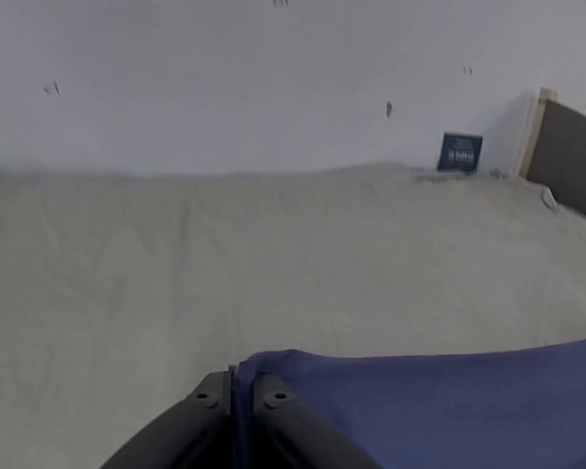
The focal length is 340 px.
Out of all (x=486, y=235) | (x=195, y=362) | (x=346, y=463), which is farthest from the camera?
(x=486, y=235)

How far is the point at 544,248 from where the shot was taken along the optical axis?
0.69m

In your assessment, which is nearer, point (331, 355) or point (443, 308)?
point (331, 355)

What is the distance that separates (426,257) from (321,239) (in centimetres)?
21.0

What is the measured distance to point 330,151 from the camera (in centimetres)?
100.7

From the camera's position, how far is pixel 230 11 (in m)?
0.74

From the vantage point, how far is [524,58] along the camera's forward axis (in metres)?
0.93

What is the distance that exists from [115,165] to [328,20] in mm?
734

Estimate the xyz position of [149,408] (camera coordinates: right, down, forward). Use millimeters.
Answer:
(-164, 210, 347)

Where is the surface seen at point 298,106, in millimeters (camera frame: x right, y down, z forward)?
(21, -357, 915)

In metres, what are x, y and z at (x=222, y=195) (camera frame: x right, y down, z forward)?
(-0.166, -0.092, 0.799)

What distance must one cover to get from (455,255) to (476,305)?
139 millimetres

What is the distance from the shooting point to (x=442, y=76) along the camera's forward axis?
0.93 m

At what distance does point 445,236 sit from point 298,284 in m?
0.37

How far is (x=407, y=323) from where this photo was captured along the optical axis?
1.657ft

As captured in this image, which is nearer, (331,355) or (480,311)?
(331,355)

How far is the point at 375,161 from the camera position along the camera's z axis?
1.05 meters

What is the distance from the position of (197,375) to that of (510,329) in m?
0.50

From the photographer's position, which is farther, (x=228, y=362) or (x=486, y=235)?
(x=486, y=235)

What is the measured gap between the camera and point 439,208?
821 mm

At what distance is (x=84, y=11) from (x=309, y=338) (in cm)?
93.1

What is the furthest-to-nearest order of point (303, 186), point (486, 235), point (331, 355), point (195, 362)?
point (303, 186) > point (486, 235) > point (331, 355) > point (195, 362)

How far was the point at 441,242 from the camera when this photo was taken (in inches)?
27.40
